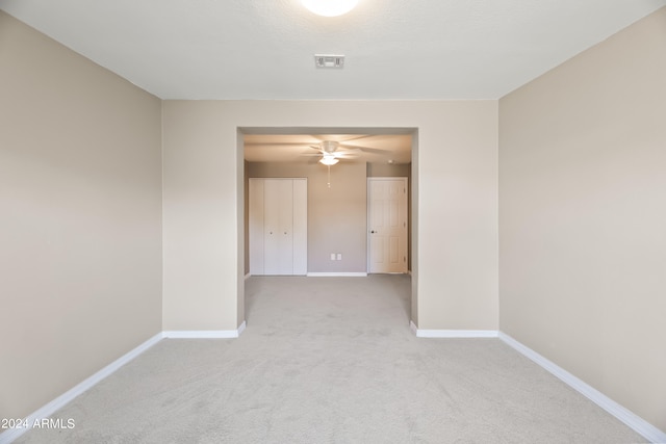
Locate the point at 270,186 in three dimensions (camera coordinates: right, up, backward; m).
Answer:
(-1.36, 0.76, -6.08)

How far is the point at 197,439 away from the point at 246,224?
15.4ft

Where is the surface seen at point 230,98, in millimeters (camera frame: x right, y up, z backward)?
(-1050, 1268, -2887)

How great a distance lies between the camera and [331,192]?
19.9 ft

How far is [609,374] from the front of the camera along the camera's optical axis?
6.03 feet

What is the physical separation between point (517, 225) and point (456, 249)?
0.60 meters

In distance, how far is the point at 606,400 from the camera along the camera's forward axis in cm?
184

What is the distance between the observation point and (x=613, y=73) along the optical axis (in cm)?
181

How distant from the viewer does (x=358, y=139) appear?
4.23 metres

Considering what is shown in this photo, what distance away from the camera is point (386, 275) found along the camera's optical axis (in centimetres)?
614

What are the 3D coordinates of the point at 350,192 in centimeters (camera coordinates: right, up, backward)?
(37, 63, -609)

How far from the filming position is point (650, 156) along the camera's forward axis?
1.63 metres

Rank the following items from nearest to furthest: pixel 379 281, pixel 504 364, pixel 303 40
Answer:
1. pixel 303 40
2. pixel 504 364
3. pixel 379 281

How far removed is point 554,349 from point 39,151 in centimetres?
393

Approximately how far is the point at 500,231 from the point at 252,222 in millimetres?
4737

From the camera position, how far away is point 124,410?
1836 mm

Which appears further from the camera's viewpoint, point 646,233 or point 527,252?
point 527,252

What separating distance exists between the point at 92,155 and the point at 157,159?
741 millimetres

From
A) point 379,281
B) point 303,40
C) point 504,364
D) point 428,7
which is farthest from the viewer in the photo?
point 379,281

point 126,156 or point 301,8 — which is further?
point 126,156

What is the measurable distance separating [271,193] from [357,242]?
2143 millimetres

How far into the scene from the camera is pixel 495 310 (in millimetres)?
2949

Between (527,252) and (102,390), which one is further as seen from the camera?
(527,252)
